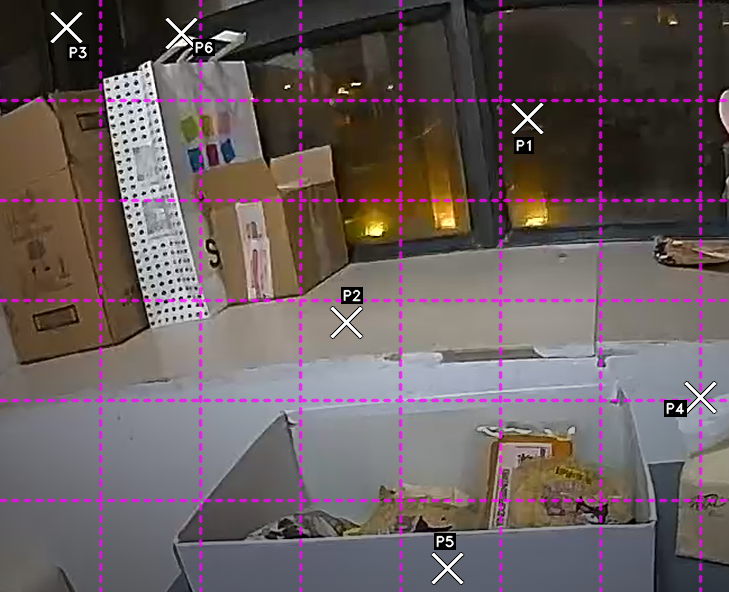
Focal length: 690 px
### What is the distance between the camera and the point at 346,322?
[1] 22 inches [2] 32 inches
[2]

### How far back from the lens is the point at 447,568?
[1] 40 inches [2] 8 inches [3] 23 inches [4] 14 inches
[4]

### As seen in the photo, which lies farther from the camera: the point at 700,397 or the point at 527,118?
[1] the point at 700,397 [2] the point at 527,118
[2]

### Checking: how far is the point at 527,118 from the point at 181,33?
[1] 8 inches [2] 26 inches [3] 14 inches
[2]

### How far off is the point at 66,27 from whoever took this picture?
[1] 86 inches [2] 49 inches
[2]

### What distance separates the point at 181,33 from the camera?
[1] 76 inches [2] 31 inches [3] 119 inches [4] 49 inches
[4]

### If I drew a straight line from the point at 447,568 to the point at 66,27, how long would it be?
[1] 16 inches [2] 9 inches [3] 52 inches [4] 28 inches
[3]

